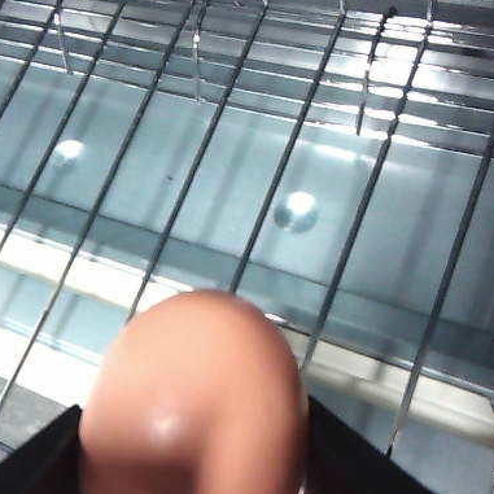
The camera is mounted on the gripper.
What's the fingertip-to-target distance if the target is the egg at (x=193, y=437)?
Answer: 3.4 centimetres
